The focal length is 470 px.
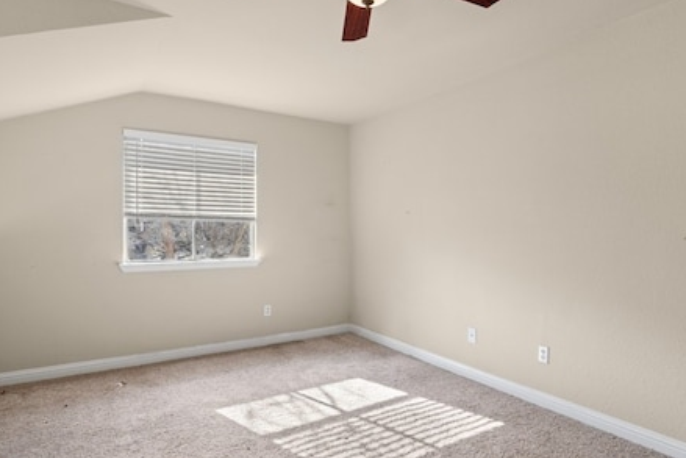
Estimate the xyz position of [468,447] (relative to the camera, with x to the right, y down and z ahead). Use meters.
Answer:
(0.70, 1.22, 2.54)

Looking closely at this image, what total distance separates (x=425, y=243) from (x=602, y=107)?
1829 mm

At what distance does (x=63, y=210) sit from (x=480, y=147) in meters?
3.36

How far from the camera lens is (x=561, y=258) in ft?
9.78

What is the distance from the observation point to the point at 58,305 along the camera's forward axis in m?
3.84

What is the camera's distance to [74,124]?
154 inches

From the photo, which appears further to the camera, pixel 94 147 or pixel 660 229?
pixel 94 147

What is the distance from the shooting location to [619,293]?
2.66m

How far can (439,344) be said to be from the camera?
3988mm

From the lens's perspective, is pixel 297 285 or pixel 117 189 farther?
pixel 297 285

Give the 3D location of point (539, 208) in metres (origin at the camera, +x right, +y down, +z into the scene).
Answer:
(1.35, -0.14, 3.12)

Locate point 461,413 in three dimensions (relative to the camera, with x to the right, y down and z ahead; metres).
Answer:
(0.79, 1.21, 3.00)

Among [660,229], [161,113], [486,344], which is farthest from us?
[161,113]

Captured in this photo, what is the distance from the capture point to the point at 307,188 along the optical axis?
497 centimetres

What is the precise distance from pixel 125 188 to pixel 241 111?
1.29m

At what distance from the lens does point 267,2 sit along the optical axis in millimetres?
2446

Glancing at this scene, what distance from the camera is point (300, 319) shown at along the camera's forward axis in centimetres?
495

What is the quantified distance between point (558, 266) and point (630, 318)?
534 millimetres

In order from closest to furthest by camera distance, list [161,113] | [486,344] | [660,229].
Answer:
[660,229] → [486,344] → [161,113]

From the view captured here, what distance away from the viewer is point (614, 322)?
2685mm

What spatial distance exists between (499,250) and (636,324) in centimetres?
106

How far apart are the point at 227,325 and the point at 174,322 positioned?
49cm
